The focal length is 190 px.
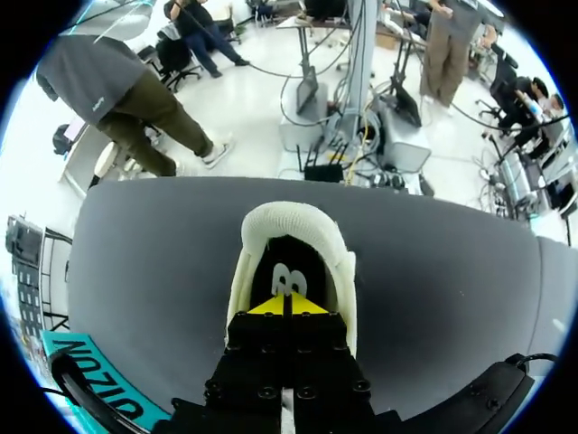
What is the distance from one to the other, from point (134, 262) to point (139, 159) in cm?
102.4

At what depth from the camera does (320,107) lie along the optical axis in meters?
0.838

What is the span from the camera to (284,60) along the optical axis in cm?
169.8

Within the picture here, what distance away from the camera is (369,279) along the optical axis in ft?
0.560

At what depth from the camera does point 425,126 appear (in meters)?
1.126

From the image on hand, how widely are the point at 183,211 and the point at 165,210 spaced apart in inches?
1.53

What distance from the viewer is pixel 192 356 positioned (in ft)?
0.544

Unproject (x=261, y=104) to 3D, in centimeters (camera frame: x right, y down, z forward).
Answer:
(-23.8, -99.4, 138.8)

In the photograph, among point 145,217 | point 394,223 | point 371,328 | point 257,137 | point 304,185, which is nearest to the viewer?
point 371,328

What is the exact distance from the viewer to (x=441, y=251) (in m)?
0.165

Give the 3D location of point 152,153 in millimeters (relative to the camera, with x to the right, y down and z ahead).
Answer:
(-858, -428, 908)

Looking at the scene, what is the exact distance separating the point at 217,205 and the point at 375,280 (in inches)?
7.83

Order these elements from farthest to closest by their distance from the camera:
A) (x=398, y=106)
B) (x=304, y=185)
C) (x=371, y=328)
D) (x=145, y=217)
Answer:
(x=398, y=106) > (x=145, y=217) > (x=304, y=185) > (x=371, y=328)

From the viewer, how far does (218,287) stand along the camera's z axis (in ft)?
0.624

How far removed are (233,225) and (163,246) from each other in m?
0.113

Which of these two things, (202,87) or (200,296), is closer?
(200,296)

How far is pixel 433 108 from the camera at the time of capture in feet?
3.915

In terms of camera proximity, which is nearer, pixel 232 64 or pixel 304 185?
pixel 304 185

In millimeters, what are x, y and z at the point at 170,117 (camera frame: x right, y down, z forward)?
(-623, -546, 742)

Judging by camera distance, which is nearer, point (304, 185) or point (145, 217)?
point (304, 185)

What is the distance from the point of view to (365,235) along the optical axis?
7.33 inches

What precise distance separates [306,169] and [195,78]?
2.501 meters

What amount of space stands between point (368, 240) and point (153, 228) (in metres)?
0.287
